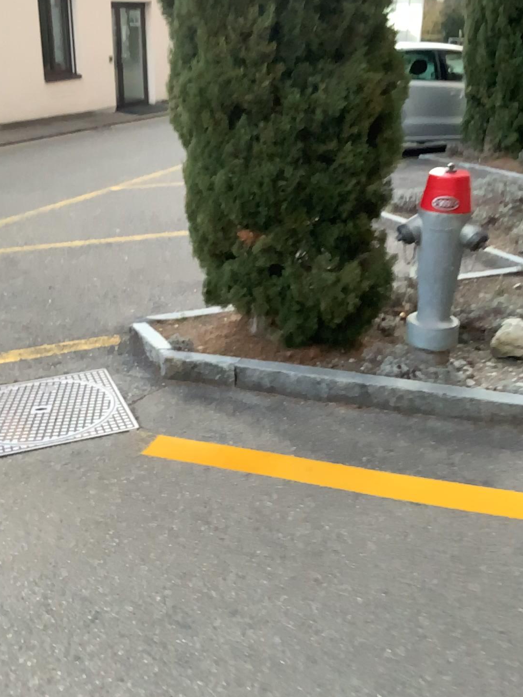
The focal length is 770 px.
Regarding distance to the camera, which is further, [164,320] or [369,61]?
[164,320]

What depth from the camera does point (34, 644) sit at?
198 cm

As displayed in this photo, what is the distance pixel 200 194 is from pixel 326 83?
755mm

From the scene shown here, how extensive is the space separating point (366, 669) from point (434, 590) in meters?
0.35

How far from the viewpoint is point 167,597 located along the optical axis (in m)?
2.14

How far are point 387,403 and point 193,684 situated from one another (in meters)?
1.52

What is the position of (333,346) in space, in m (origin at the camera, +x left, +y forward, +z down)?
(-0.33, 3.56, -0.01)

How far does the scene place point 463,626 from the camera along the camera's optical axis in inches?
79.3

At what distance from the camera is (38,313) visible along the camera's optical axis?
4406 mm

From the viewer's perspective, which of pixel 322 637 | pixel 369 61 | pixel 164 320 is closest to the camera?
pixel 322 637

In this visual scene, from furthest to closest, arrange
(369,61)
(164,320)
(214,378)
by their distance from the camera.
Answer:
(164,320)
(214,378)
(369,61)

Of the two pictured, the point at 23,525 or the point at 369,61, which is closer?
the point at 23,525

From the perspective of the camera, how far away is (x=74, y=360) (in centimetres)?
370

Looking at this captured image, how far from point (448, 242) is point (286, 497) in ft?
4.36

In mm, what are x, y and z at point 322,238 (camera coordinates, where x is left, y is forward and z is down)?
(-261, 3273, -471)

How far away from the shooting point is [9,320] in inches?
169

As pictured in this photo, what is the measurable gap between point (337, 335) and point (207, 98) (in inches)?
47.9

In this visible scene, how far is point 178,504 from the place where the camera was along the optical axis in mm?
2542

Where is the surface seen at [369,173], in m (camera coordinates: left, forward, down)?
(-0.45, 3.20, -0.73)

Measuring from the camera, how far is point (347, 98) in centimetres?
300

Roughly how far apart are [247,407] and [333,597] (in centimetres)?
114

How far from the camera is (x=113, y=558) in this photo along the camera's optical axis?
7.53 ft

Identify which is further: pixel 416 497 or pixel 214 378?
pixel 214 378
